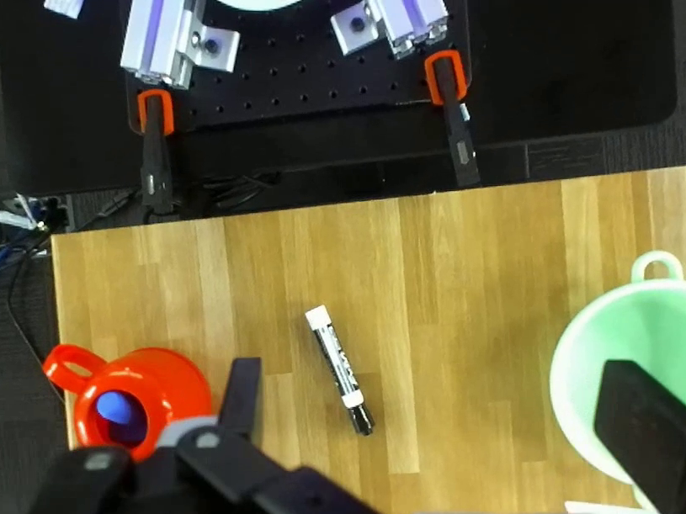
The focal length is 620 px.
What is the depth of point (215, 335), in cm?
58.1
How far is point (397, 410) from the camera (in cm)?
55.4
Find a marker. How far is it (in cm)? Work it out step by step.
Position in the image: (316, 316)
Edges: (314, 308), (368, 434)
Size in the image = sqrt((368 - 314)**2 + (434 - 308)**2) = 137 px
Actual size ~ 12.1 cm
Distance = focal length * actual size / size in the image = 620 * 12.1 / 137 = 54.8 cm
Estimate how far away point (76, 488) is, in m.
0.100
